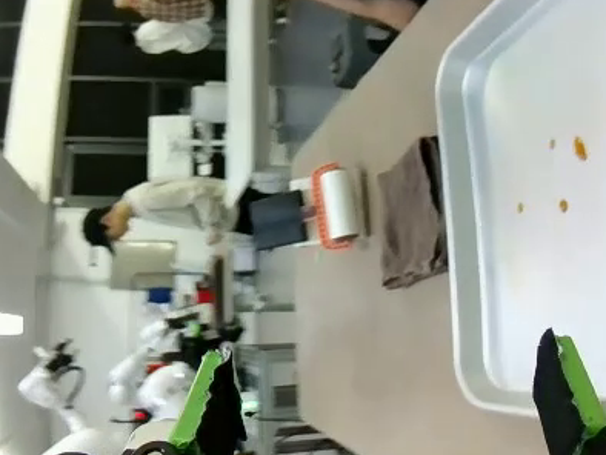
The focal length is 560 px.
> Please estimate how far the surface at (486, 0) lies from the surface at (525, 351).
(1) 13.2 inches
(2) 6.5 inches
1
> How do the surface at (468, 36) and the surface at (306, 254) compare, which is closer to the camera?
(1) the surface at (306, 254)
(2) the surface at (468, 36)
2
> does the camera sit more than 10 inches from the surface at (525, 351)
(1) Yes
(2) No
1
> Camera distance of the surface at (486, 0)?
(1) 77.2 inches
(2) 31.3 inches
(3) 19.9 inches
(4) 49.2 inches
3
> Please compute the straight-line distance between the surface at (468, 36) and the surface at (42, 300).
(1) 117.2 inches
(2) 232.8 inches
2
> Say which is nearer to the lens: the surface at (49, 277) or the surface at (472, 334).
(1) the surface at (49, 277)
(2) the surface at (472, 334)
2
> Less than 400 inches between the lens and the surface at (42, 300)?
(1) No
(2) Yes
2
